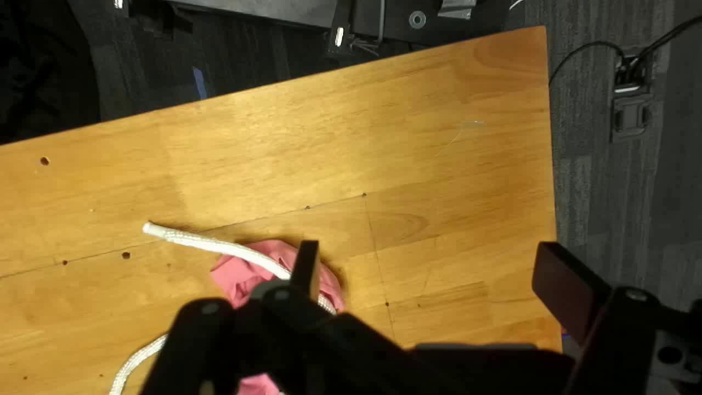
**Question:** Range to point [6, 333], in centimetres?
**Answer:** 49.5 cm.

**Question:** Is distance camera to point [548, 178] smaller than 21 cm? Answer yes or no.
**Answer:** No.

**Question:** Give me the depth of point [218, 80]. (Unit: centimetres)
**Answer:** 116.4 cm.

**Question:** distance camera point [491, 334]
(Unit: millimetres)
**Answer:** 547 mm.

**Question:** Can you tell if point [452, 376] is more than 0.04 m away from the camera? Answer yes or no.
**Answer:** Yes.

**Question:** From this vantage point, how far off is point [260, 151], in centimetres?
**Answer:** 44.8 cm.

